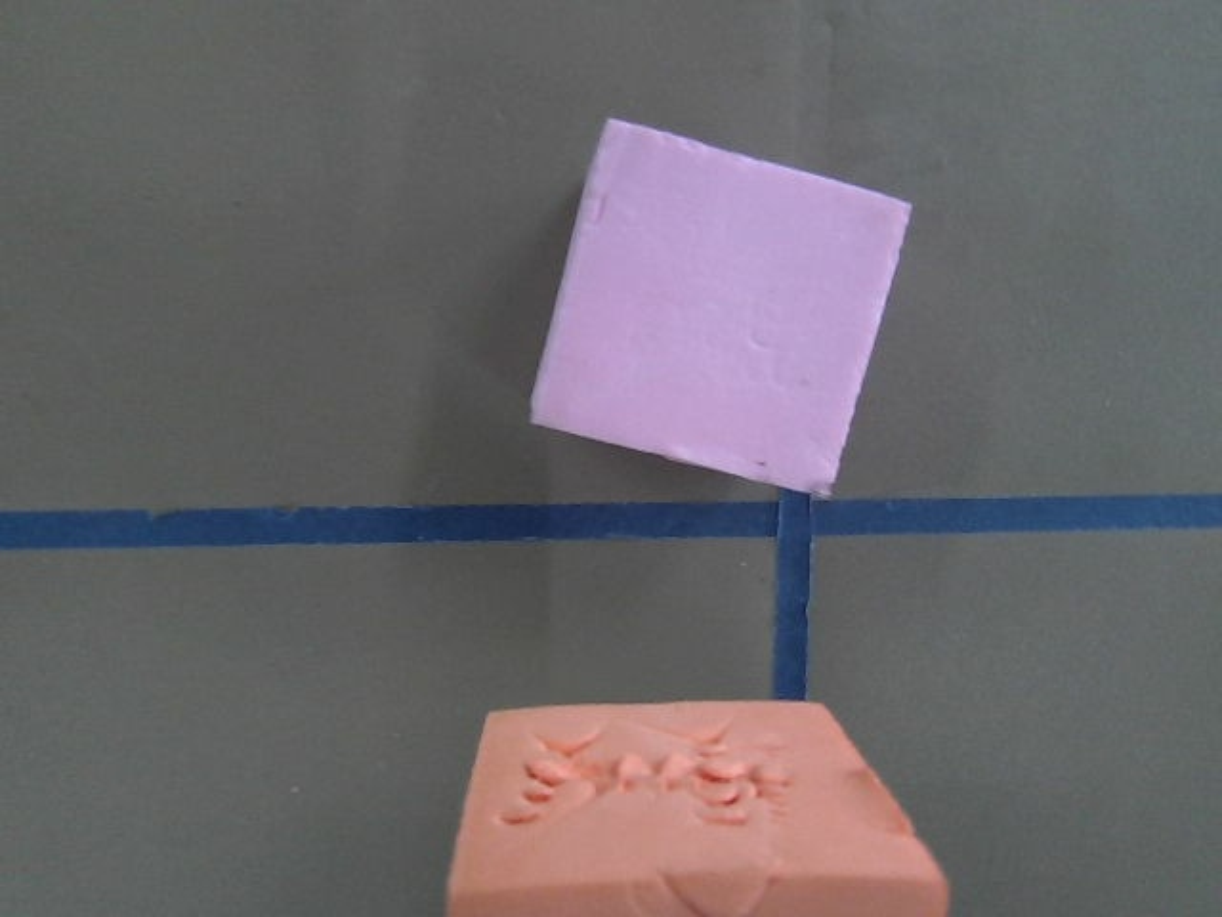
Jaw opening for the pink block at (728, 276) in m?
0.062 m.
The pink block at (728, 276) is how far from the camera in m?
0.171 m.
